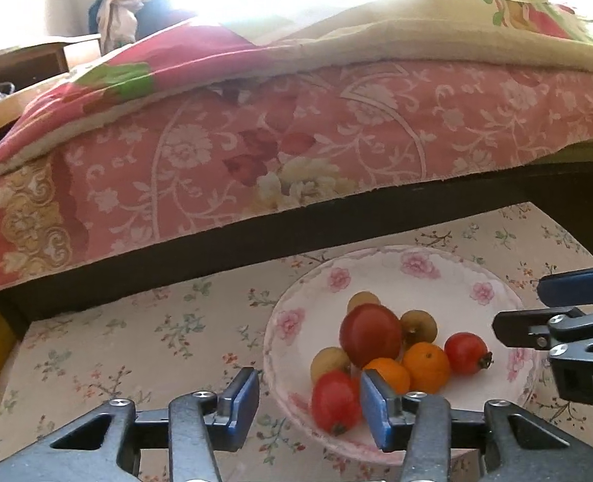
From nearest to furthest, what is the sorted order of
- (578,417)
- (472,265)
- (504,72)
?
(578,417) → (472,265) → (504,72)

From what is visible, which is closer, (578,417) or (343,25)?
(578,417)

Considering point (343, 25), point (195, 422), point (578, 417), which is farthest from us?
point (343, 25)

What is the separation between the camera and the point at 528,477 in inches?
2.04

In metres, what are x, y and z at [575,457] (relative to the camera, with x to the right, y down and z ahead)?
(0.059, 0.043, 0.054)

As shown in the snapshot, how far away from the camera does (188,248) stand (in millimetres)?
340

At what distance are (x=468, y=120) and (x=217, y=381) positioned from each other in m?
0.319

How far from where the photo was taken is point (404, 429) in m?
0.092

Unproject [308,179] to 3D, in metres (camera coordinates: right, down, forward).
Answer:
(0.010, -0.053, 0.329)

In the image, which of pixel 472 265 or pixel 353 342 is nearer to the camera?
pixel 353 342

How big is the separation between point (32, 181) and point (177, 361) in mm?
221

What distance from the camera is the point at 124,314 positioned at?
0.329 m

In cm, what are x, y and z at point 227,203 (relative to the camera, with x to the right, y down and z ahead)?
(-6.0, -3.3, 32.8)

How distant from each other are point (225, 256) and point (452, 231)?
0.727 ft

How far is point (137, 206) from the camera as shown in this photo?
0.322m

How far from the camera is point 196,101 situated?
30.6 centimetres

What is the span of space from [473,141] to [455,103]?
41 millimetres

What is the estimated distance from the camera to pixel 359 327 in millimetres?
230

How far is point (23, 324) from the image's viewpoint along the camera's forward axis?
33.6cm

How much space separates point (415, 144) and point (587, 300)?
0.715 feet

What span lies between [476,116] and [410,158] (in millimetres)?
83

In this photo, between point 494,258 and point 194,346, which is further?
point 494,258

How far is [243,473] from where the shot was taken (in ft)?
0.650
